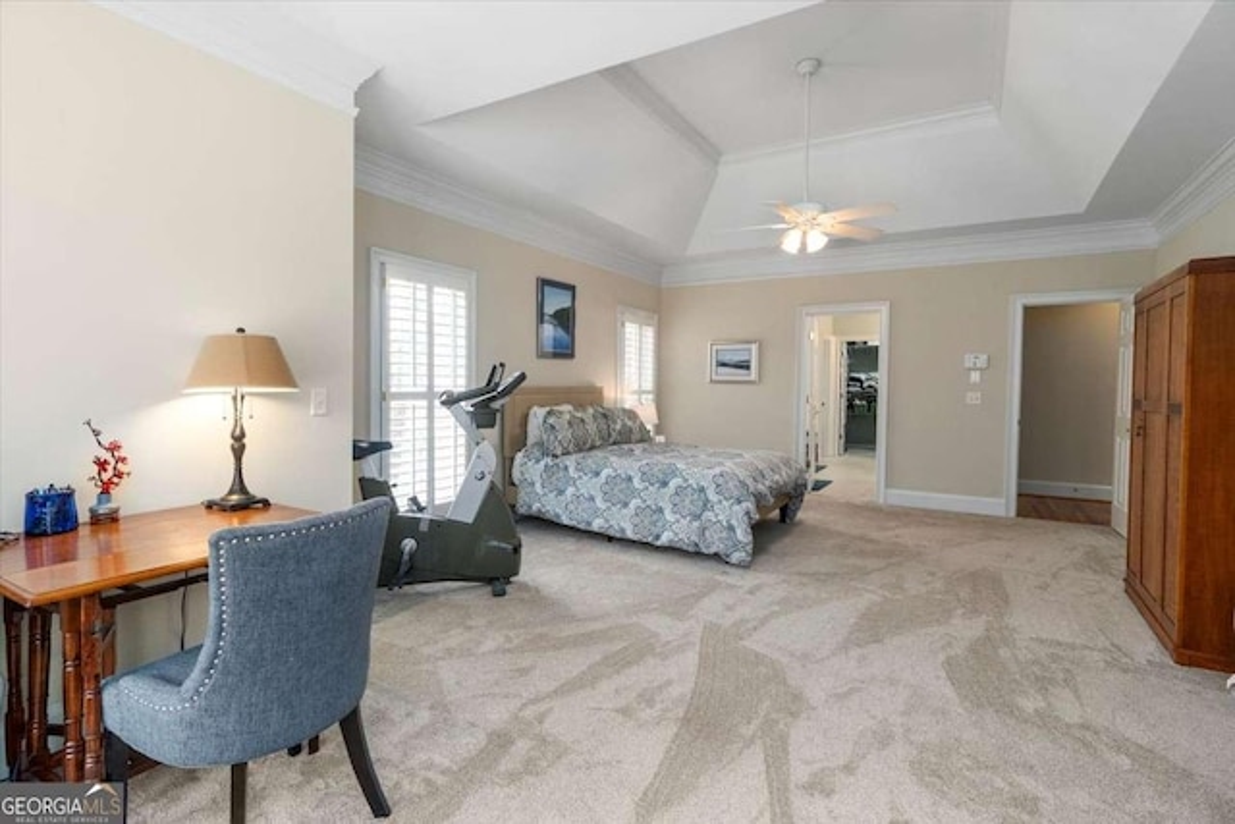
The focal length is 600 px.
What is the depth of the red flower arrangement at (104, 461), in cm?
216.6
